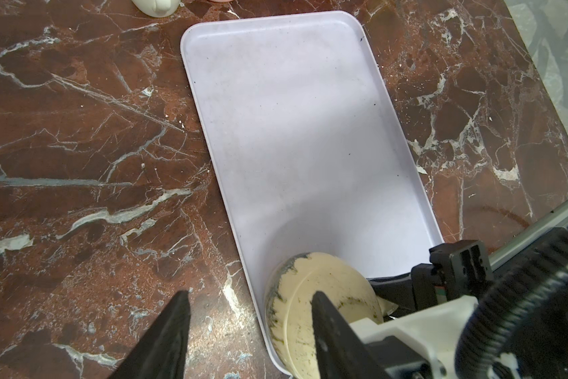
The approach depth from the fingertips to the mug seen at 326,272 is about 8 cm.
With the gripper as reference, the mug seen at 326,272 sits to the right.
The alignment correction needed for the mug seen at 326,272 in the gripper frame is 6 cm right and 7 cm down.
